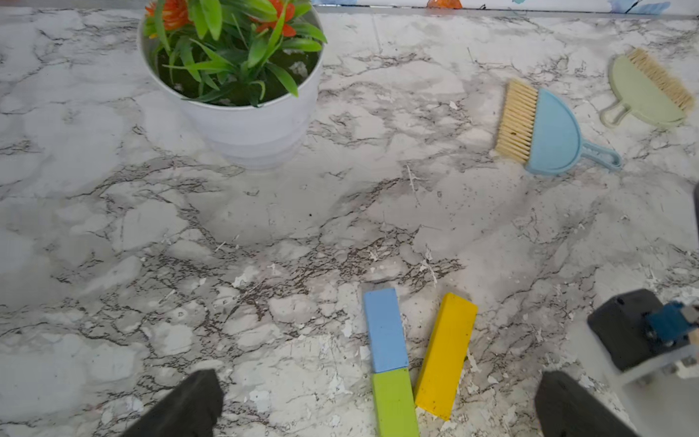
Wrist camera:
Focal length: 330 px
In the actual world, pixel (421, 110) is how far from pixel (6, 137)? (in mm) 400 millimetres
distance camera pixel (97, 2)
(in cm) 38.5 centimetres
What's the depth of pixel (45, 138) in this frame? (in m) 0.325 metres
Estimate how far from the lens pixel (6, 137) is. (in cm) 32.2 centimetres
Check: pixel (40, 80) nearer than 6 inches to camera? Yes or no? no
